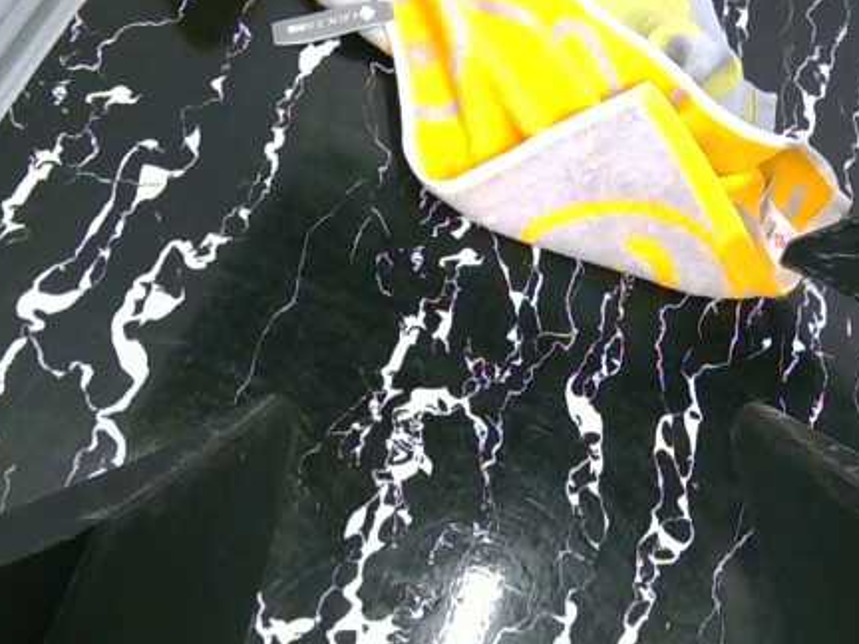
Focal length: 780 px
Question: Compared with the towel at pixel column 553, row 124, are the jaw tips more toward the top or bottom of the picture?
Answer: The jaw tips are nearer the bottom of the picture than the towel at pixel column 553, row 124.

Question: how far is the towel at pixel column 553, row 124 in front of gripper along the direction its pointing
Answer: 25.2 centimeters or so.

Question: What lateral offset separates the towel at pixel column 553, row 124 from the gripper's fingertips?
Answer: About 1.6 centimeters to the right.

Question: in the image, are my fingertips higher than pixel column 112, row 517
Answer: Yes.

